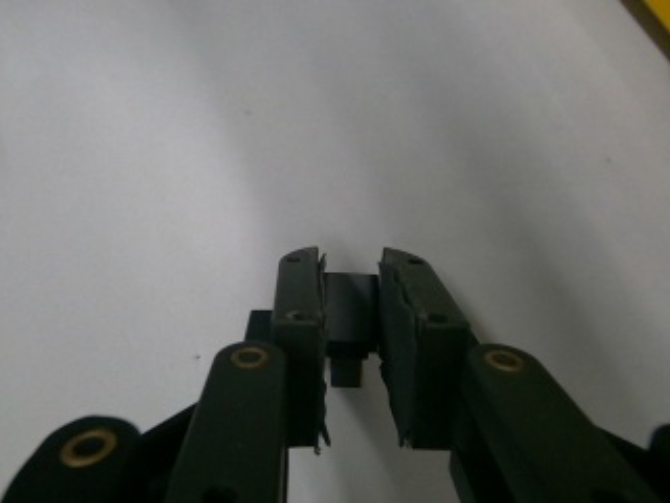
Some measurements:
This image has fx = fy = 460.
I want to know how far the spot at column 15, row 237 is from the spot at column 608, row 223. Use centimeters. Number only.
16.9

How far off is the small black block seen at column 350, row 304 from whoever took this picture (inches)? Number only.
3.7

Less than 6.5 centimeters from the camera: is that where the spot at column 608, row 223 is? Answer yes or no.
No

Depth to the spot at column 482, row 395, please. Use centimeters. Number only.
6.4

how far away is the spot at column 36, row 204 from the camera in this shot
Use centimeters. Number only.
13.0

